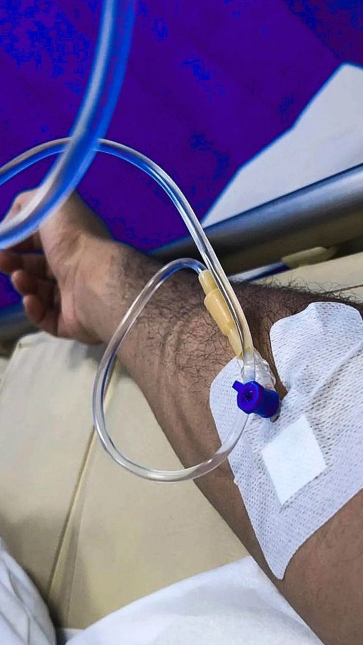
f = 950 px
**Question:** The blue iv port cap: how wide? Use cm. Answer in JSON.
**Answer:** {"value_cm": 0.9}

**Question:** What's the minimum gripper opening that fits around the adhesive tape square? Use cm. Answer in JSON.
**Answer:** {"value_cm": 1.9}

**Question:** The yellow tubing connector: how wide? Use cm. Answer in JSON.
**Answer:** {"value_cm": 0.6}

**Question:** Need to know how long the yellow tubing connector is before moving on. Use cm. Answer in JSON.
**Answer:** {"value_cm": 3.0}

**Question:** I want to know how far the yellow tubing connector is from the camera. Use cm. Answer in JSON.
**Answer:** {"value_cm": 29.6}

